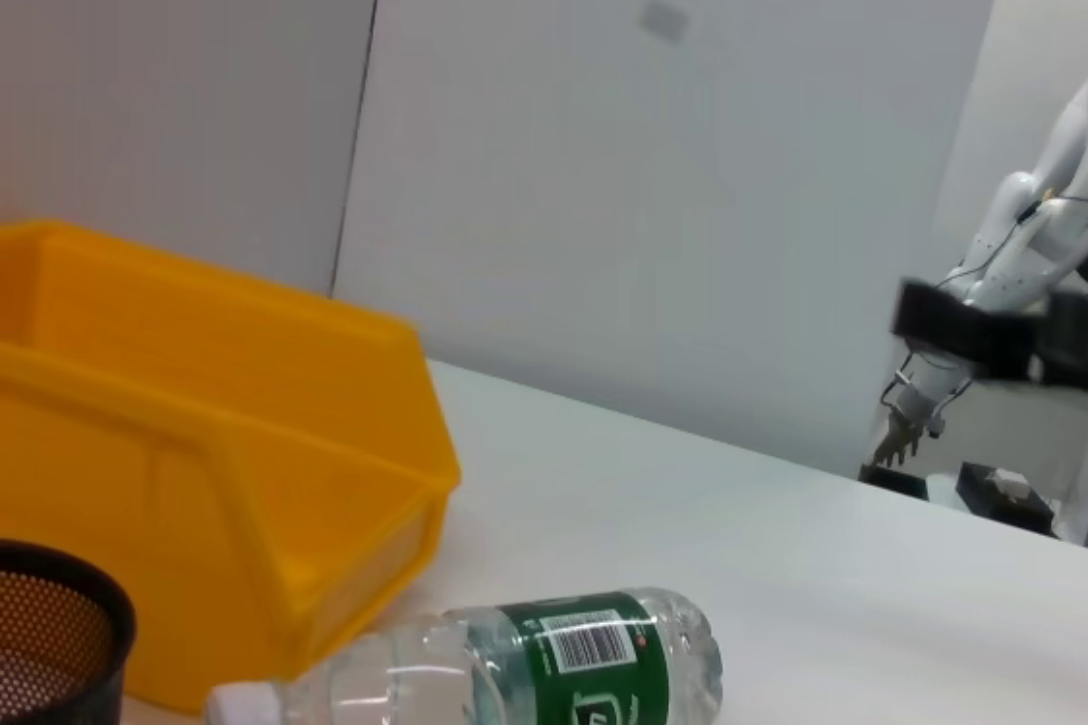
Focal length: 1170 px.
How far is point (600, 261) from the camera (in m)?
0.85
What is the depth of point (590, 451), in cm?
73.7
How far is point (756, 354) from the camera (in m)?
0.84
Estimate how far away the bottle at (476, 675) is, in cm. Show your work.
True size ≈ 14.9 cm
Endpoints: (306, 675), (719, 675)
Apparent size = 719 − 306 = 413 px
Distance = focal length × true size ÷ apparent size = 1170 × 14.9 ÷ 413 = 42.2 cm
